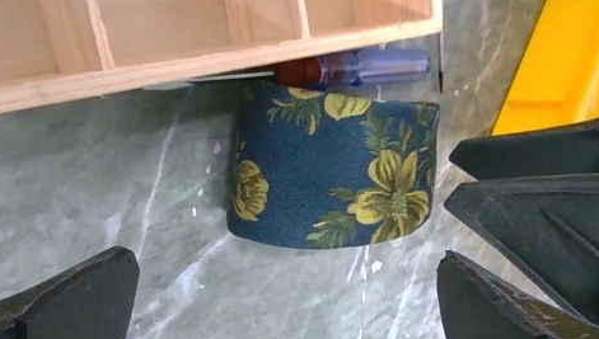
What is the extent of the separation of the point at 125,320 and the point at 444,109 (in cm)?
25.5

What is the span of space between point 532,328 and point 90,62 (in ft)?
0.46

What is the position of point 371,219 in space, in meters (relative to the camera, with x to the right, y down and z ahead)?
(0.028, 0.019, 0.213)

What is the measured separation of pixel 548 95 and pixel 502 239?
0.557 ft

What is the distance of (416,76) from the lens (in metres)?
0.30

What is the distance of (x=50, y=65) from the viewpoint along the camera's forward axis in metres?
0.20

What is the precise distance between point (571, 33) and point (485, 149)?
0.14 metres

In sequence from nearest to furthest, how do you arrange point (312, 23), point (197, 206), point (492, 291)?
point (492, 291), point (197, 206), point (312, 23)

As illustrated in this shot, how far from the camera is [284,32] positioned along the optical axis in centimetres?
21.1

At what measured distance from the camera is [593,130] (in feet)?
0.84

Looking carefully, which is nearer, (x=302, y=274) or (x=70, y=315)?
(x=70, y=315)

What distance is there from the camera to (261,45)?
7.66 inches

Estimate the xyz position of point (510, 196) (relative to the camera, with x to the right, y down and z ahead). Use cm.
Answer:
(8.0, 1.0, 20.7)

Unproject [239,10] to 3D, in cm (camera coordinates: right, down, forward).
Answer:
(-2.5, -6.6, 23.2)

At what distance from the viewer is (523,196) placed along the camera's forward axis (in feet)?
0.68

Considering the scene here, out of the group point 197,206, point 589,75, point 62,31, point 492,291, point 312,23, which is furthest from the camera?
point 589,75

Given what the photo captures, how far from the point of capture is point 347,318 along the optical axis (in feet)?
1.02

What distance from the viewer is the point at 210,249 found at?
251mm

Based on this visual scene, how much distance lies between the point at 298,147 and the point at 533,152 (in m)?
0.13

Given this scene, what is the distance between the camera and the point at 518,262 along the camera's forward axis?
0.694 feet

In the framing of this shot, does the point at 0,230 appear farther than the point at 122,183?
No

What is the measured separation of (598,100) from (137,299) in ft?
1.36

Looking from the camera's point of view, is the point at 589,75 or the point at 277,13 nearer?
the point at 277,13
